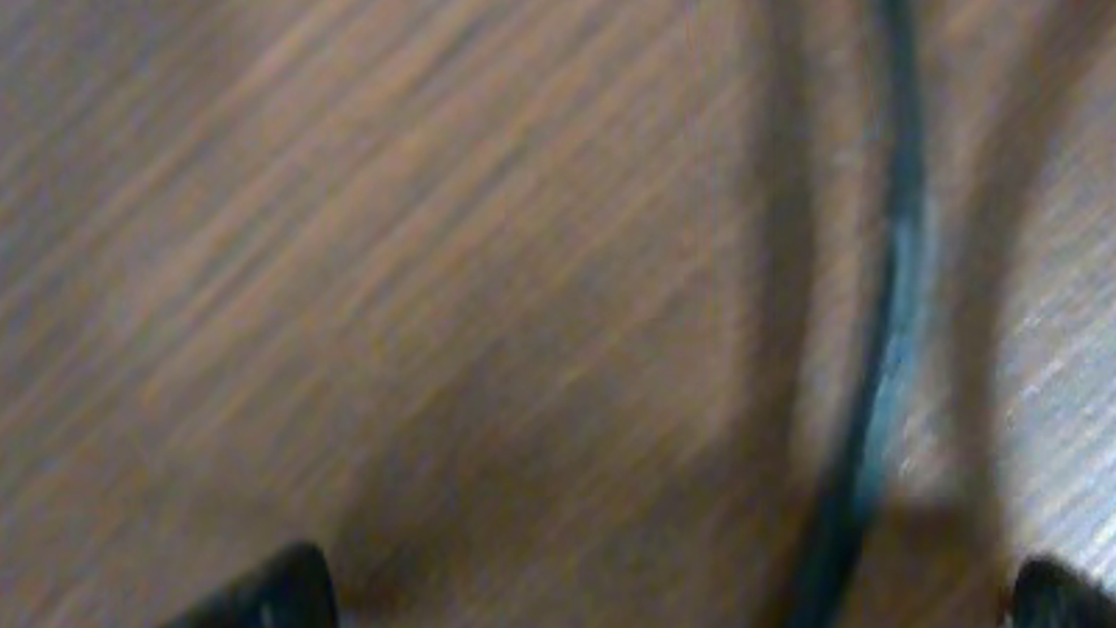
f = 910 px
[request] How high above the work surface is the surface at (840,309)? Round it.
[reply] Roughly 0 centimetres.
